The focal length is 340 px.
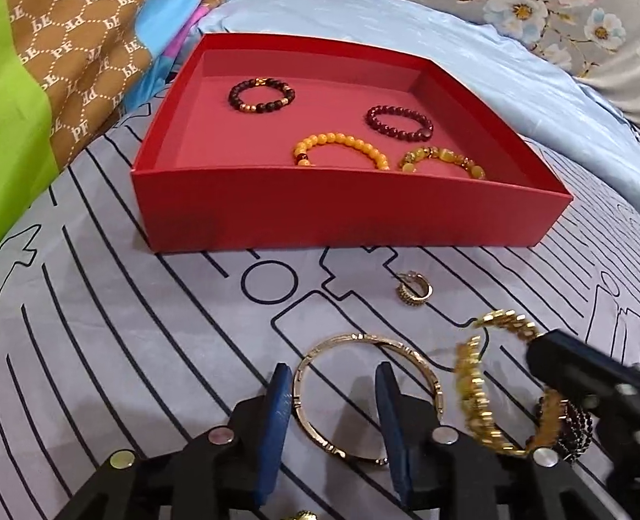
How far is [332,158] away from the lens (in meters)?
0.222

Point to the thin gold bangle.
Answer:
(368, 398)

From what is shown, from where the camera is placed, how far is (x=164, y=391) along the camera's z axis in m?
0.111

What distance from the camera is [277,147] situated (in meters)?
0.222

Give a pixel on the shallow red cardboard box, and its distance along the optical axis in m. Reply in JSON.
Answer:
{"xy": [343, 222], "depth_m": 0.156}

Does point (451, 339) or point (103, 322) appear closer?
point (103, 322)

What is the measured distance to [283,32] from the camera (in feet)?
1.093

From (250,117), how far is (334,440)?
0.229m

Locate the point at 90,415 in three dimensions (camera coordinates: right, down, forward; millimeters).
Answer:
(-89, 57, 97)

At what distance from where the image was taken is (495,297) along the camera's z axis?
0.168 m

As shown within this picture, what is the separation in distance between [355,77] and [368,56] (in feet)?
0.091

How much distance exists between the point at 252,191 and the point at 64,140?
176 millimetres

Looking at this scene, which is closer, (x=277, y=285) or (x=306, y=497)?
(x=306, y=497)

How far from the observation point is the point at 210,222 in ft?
0.463

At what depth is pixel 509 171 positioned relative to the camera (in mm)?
221

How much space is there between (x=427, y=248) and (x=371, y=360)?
0.255ft

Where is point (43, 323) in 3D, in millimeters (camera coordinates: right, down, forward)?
(-126, 26, 114)

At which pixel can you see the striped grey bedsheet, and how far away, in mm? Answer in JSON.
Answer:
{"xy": [112, 344], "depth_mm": 117}

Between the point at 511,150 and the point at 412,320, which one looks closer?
the point at 412,320

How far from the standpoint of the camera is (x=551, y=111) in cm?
39.1
